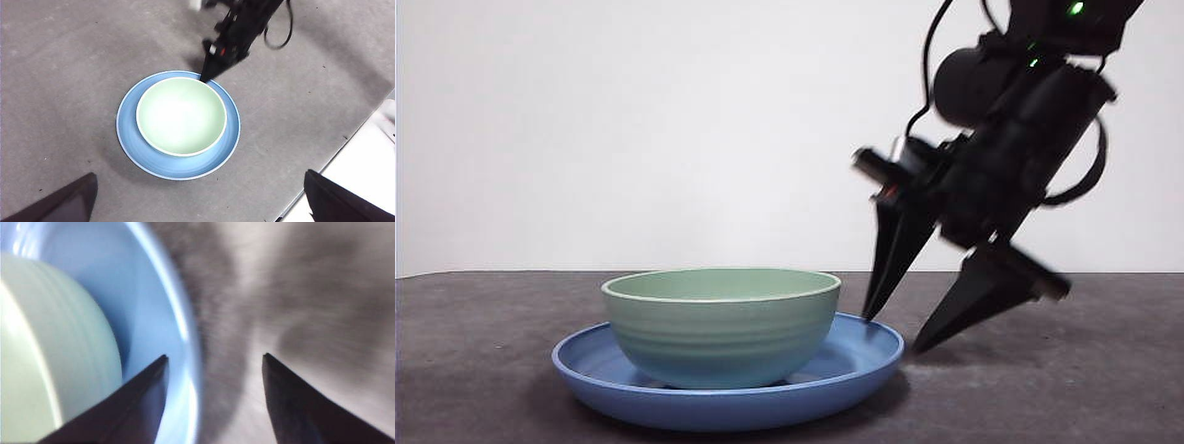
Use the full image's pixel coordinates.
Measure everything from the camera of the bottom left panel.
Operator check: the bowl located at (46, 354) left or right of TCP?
Left
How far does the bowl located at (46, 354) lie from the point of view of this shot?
115 mm
